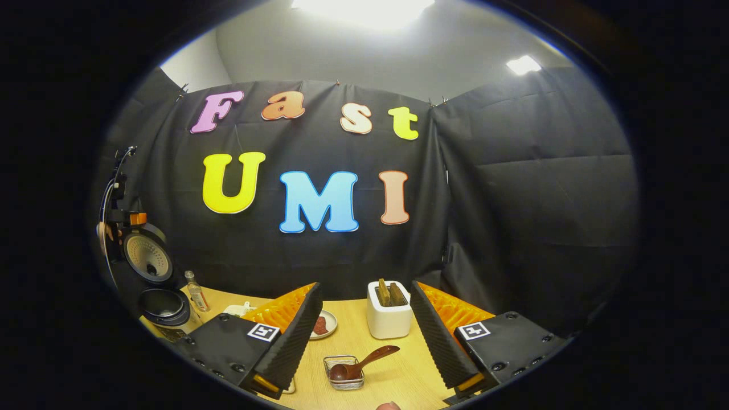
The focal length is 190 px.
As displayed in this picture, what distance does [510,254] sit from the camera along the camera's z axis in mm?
615

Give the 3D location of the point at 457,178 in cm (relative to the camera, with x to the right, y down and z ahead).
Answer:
(51.9, -19.5, 93.3)

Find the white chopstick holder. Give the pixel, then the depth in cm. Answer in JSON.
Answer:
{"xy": [389, 316], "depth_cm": 40.7}

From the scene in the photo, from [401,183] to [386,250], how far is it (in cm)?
40.1

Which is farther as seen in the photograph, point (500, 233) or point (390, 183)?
point (390, 183)

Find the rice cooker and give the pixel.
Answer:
(162, 307)

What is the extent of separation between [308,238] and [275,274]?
0.857 ft

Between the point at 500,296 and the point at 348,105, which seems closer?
the point at 500,296

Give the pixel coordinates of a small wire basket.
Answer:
[344, 380]

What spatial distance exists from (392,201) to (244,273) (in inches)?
33.20

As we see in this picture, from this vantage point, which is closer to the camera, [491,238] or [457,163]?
[491,238]

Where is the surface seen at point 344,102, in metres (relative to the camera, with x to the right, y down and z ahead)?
(-0.124, -0.705, 0.892)

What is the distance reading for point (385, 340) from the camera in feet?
1.38

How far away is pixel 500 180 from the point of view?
2.248ft

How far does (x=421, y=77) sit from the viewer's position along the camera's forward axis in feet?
4.31

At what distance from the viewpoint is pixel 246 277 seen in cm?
68.0

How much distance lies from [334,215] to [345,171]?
0.25 meters

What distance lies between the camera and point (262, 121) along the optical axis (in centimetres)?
72.7

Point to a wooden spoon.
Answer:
[365, 361]

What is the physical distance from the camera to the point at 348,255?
0.82 m

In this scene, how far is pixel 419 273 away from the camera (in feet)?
2.96

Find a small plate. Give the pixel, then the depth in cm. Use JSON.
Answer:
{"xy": [325, 325], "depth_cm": 48.3}

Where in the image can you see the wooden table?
[398, 375]
